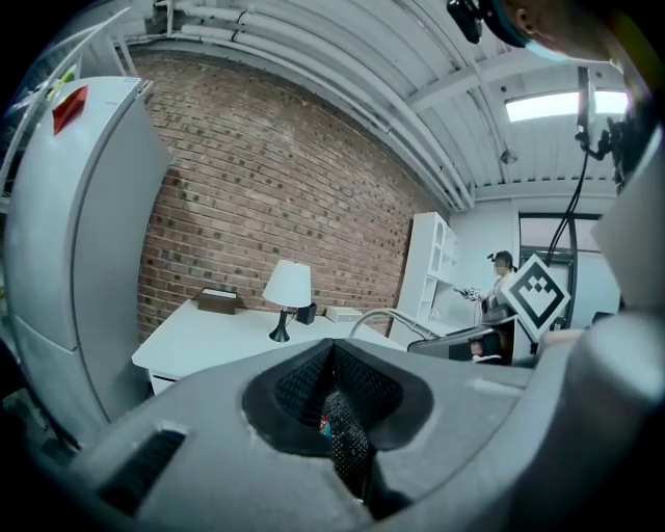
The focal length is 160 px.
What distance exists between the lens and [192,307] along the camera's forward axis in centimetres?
65.5

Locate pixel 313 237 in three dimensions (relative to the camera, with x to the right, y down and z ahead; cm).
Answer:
(-13.7, -17.9, 110.1)

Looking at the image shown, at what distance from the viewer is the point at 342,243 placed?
1235 millimetres

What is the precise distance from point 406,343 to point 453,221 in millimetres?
2271

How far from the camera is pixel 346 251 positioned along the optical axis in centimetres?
126.5

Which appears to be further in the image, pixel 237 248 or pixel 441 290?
pixel 441 290

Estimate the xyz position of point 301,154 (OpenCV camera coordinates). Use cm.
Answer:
(-22.0, -78.0, 98.7)

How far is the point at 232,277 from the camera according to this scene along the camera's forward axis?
2.781ft

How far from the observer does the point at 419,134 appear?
48.66 inches

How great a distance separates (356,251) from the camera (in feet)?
4.33

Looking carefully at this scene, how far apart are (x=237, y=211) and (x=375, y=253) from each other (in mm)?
1171

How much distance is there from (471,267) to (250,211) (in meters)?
2.87

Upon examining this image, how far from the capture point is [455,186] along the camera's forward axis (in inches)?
69.33

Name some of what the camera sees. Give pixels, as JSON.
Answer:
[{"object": "black mesh wall", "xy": [348, 442]}]

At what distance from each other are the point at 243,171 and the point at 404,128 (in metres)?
1.47

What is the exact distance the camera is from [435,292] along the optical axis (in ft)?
7.20

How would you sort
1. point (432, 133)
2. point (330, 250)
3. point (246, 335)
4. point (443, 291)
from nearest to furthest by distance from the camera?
point (246, 335), point (330, 250), point (432, 133), point (443, 291)

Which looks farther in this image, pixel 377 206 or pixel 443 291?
pixel 443 291
